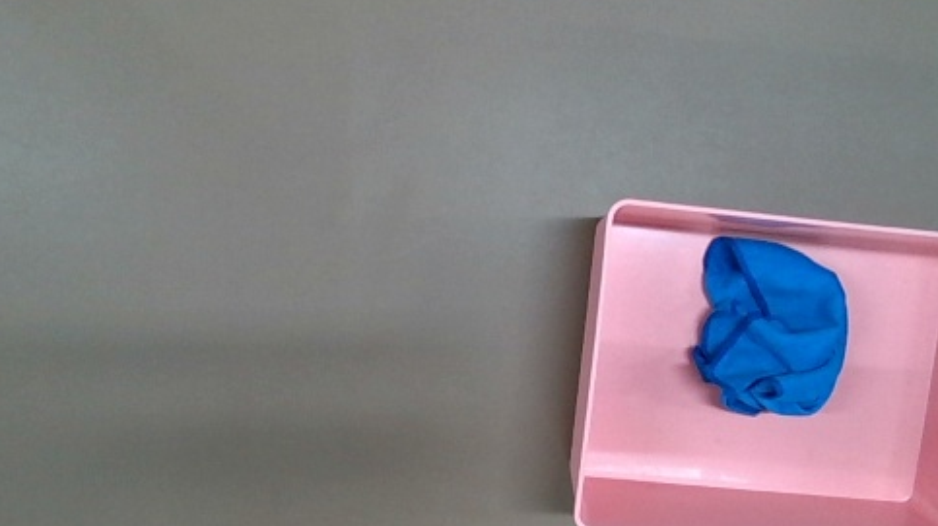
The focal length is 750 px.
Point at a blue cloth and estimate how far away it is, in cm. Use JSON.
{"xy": [770, 346], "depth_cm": 59.0}
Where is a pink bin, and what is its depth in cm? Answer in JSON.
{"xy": [900, 472], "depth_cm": 65.3}
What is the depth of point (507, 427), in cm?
64.2
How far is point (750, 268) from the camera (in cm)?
60.8
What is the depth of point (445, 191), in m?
0.62
